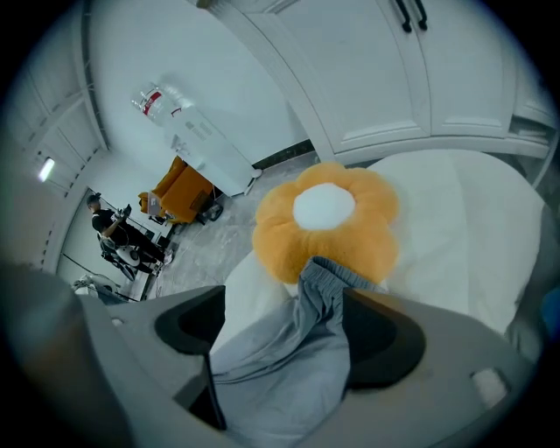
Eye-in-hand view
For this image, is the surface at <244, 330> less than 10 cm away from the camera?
no
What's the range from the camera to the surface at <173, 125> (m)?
It's 0.658 m away.
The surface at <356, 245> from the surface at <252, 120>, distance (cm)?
Around 101.4 cm, point to point.
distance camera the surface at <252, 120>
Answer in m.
That's 0.769 m.
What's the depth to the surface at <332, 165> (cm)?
Looks like 28.5 cm.
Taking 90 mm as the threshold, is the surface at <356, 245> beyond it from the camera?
yes
